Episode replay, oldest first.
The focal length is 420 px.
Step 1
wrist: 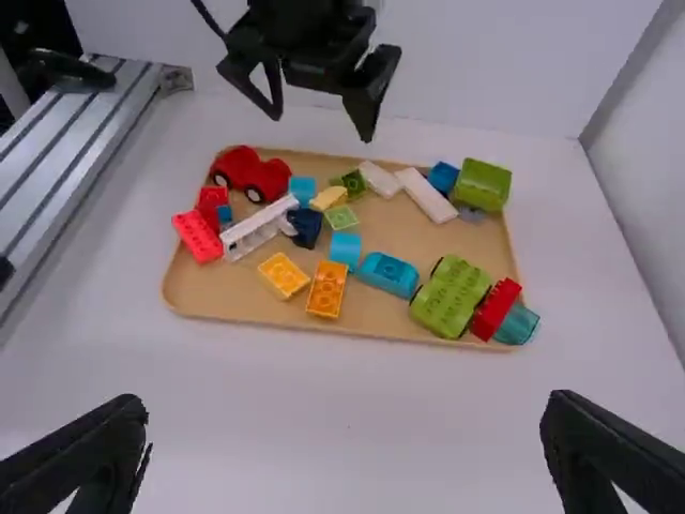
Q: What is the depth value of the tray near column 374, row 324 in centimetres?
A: 43
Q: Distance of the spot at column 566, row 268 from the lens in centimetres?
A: 51
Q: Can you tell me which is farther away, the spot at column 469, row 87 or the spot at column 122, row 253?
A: spot at column 469, row 87
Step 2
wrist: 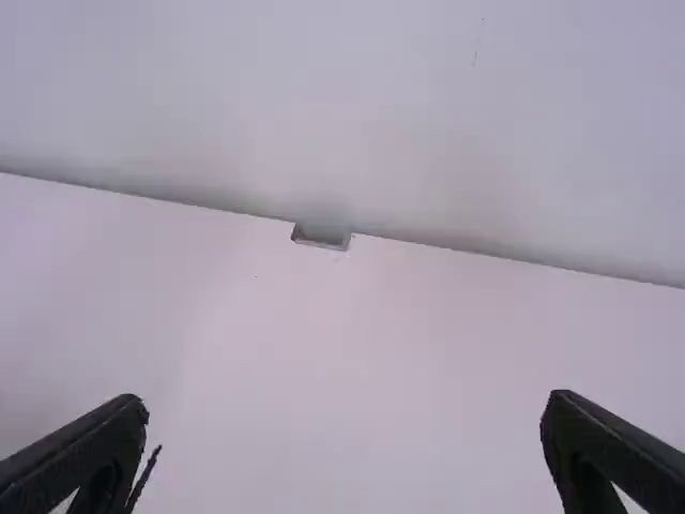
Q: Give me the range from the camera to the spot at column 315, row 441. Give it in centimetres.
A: 33
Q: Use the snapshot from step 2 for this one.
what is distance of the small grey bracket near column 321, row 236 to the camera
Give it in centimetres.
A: 50
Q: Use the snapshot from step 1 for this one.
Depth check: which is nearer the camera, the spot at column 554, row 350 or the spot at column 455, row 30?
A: spot at column 554, row 350
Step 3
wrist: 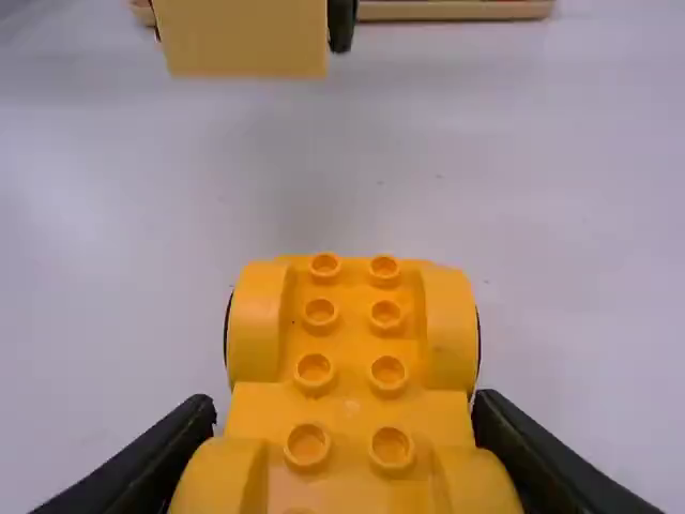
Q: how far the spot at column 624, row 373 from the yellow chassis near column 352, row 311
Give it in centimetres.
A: 8
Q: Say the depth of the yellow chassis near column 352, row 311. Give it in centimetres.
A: 10
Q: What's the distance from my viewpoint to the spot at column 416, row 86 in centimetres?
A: 27
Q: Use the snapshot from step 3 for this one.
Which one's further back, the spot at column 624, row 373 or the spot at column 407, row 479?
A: spot at column 624, row 373
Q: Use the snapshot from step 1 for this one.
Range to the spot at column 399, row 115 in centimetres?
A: 67
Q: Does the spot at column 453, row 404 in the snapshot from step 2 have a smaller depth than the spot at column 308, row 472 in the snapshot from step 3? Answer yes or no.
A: no
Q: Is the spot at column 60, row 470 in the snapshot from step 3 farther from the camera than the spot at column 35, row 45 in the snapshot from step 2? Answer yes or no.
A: no
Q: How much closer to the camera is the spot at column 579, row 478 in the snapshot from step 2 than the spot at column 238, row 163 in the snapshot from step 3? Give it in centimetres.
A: 12
